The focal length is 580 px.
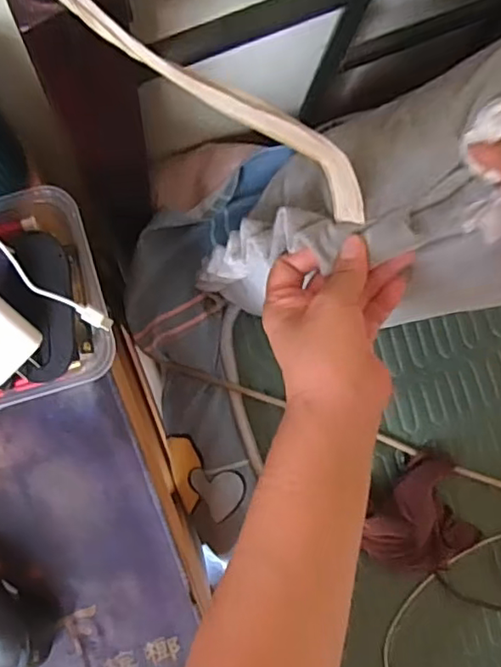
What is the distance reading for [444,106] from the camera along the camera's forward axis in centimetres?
41.7

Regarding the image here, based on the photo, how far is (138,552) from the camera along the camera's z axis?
1.428ft

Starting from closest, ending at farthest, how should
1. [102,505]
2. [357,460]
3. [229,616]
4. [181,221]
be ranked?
[229,616], [357,460], [102,505], [181,221]

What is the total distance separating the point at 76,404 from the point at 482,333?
451mm

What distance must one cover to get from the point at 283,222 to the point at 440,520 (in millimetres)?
396

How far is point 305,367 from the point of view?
1.145 ft

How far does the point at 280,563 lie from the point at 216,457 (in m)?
0.33

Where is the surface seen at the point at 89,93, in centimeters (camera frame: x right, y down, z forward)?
(-14.8, -21.1, 55.9)

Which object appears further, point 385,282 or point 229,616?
point 385,282

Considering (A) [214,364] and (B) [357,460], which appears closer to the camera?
(B) [357,460]

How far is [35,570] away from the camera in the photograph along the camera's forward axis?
0.42 m

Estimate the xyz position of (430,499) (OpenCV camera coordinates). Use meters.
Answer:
(0.183, 0.174, 0.609)

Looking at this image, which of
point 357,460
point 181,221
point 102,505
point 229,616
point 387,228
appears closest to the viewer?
point 229,616

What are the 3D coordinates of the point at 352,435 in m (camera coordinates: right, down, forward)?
(0.057, 0.060, 0.338)

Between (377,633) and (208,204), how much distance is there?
50.3 cm

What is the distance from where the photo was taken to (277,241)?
1.344 feet

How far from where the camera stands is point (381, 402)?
359 mm

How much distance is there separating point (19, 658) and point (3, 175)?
0.35 m

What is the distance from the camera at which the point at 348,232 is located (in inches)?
15.80

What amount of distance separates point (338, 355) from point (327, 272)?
7.2cm

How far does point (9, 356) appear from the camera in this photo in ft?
1.23

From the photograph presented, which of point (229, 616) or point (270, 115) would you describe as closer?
point (229, 616)

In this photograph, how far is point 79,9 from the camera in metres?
0.29
